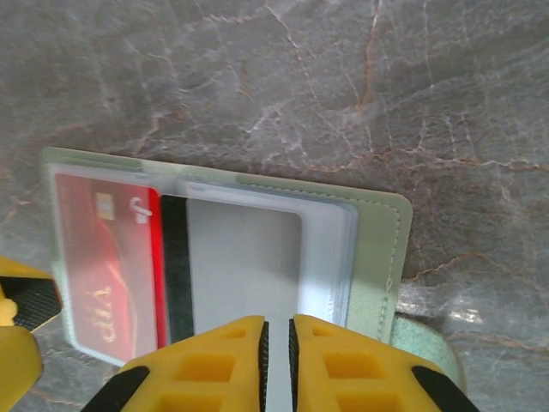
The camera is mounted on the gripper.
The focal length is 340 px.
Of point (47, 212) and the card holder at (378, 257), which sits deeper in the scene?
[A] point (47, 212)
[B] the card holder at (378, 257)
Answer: A
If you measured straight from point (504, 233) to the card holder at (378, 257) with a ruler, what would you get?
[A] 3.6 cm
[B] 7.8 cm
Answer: A
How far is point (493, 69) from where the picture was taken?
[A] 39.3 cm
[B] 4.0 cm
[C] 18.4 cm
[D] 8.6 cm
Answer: D
